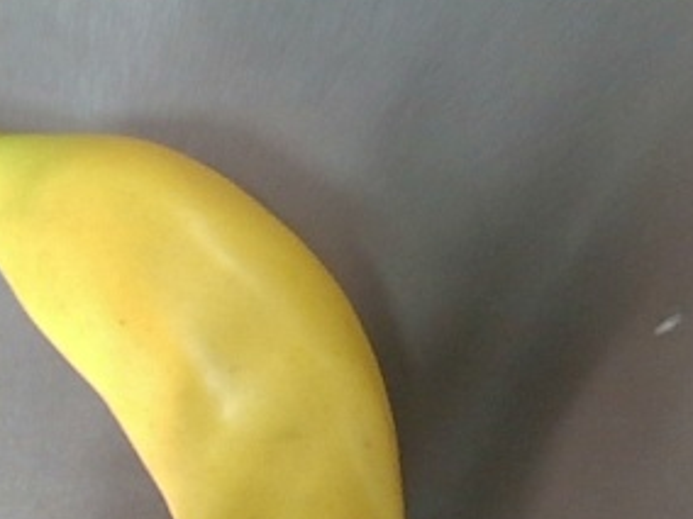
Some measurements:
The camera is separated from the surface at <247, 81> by seventeen centimetres.
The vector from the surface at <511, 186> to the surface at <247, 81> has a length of five centimetres.
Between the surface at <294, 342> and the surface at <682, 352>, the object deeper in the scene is the surface at <682, 352>.
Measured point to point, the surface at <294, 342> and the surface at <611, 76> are eight centimetres apart.
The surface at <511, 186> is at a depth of eighteen centimetres.
